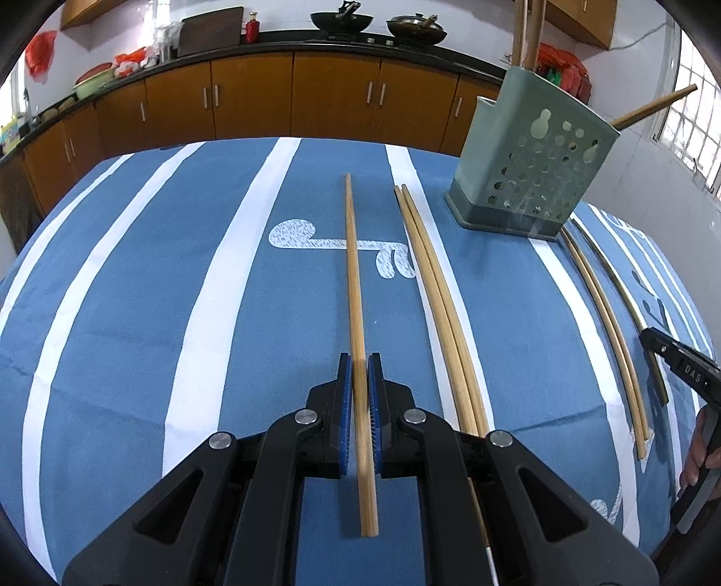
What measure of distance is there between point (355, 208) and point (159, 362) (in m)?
0.178

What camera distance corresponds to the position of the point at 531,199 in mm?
202

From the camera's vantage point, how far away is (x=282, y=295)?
153 millimetres

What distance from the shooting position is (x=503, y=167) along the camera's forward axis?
17.7cm

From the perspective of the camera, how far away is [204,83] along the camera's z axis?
841 millimetres

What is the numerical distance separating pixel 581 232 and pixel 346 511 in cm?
39.2

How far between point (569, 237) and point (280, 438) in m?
0.338

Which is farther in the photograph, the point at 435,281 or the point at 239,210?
the point at 239,210

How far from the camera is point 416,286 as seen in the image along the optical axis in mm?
171

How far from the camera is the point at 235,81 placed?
0.881 meters

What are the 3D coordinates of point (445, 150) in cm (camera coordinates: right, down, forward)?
(45.4, -75.2, 128.5)

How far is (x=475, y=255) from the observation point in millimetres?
201

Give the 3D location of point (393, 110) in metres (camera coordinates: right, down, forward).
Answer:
(0.158, -0.859, 1.101)

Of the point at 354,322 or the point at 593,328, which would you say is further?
the point at 593,328

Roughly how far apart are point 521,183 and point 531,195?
0.021 metres

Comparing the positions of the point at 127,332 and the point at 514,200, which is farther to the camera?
the point at 514,200

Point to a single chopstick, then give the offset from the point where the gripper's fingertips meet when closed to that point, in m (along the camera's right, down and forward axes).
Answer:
(353,270), offset (-0.003, -0.048, 0.038)

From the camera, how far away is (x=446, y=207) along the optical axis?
0.241m
